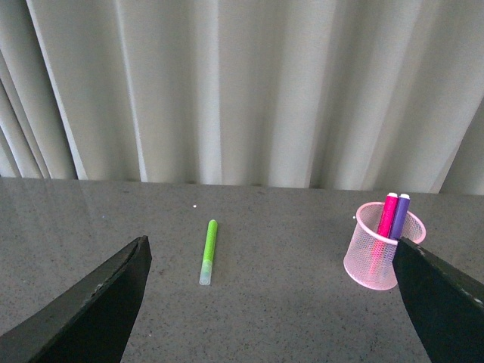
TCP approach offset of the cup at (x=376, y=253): 0.225 m.
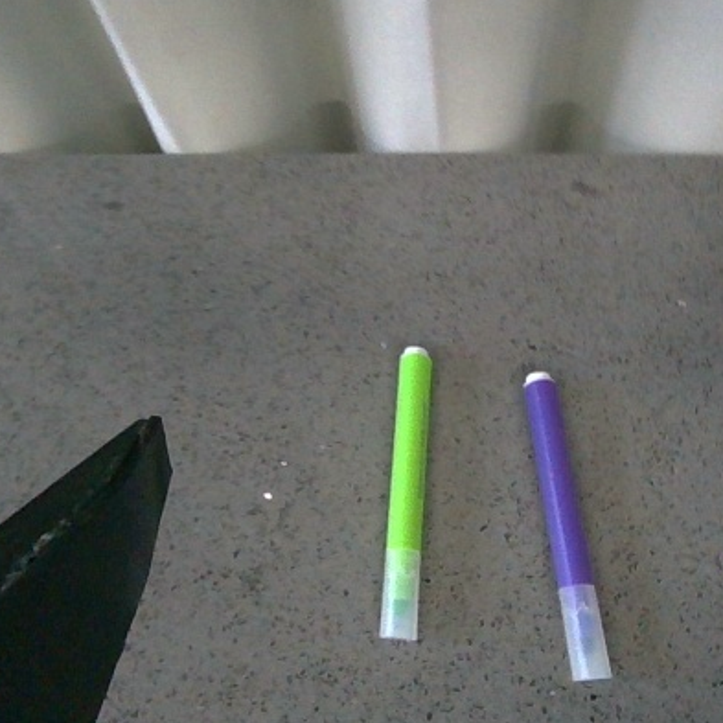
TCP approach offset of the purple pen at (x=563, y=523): 0.147 m.
